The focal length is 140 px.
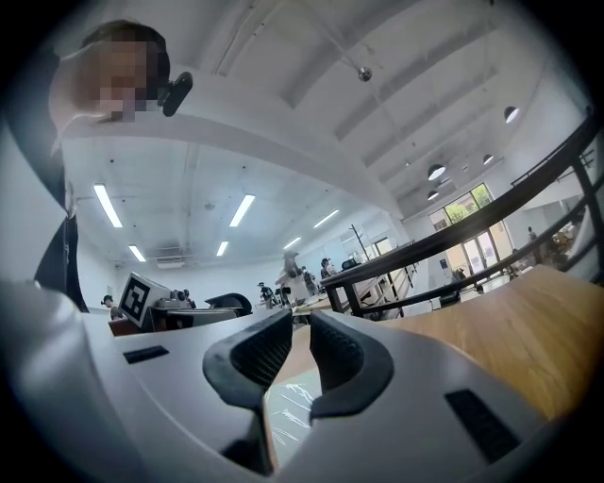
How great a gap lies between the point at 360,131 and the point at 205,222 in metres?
5.09

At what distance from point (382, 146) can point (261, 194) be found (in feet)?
12.70

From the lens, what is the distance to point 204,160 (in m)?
2.35

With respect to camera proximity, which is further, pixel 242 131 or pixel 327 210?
pixel 327 210

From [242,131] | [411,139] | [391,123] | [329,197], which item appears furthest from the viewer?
[329,197]

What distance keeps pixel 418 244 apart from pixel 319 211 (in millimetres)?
5635

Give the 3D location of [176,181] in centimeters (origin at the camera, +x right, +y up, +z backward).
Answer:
(-253.0, 119.7, -226.9)

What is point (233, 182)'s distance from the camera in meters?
3.23

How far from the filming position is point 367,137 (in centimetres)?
301.7

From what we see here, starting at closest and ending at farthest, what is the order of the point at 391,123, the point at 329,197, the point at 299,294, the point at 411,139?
the point at 299,294
the point at 391,123
the point at 411,139
the point at 329,197

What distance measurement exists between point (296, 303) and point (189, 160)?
9.886 ft

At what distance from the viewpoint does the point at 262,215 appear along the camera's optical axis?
5.14 metres

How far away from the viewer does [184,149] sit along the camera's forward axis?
1802 mm

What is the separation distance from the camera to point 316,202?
5457mm

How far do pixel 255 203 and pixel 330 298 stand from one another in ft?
13.45

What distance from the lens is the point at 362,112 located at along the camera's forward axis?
7.743 feet

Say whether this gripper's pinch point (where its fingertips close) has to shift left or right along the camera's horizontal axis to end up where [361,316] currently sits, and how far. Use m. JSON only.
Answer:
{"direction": "right", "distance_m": 0.362}

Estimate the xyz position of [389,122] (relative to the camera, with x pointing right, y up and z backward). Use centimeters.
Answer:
(222.1, 293.6, -260.2)

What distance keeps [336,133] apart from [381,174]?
2.73m

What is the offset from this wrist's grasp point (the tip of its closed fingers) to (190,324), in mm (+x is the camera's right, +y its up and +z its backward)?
(-134, -57, -33)

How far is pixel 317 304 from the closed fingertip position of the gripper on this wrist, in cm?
155.2

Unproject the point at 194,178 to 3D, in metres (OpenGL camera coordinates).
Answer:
(-2.166, 1.258, -2.415)

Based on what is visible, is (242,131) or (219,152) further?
(219,152)

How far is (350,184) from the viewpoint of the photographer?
2.20 meters

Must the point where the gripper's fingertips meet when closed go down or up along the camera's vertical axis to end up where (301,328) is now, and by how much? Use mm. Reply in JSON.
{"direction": "down", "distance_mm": 553}

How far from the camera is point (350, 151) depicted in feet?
11.10

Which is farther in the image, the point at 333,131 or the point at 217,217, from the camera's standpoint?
the point at 217,217
